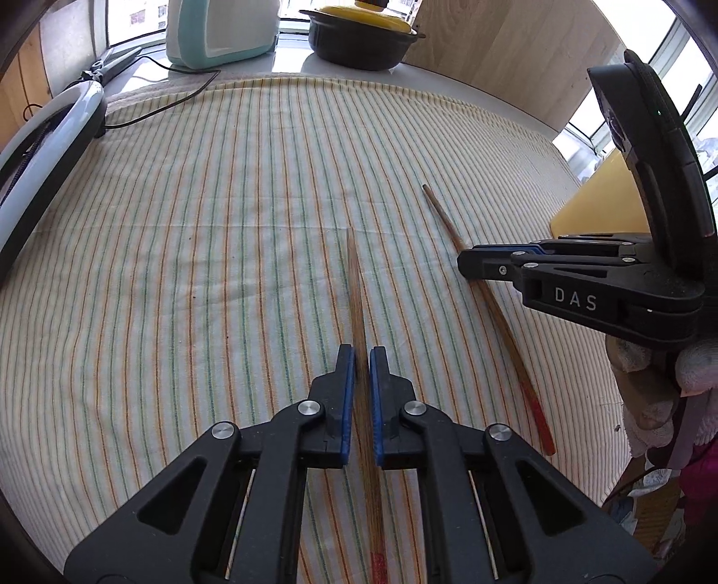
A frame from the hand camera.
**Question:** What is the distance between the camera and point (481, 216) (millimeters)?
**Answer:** 211

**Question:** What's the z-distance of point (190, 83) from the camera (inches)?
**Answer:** 8.0

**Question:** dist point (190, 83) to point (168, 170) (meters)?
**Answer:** 0.166

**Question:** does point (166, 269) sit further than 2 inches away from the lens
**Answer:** yes

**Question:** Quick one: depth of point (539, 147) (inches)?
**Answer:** 14.3

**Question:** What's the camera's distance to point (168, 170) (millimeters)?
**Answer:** 146

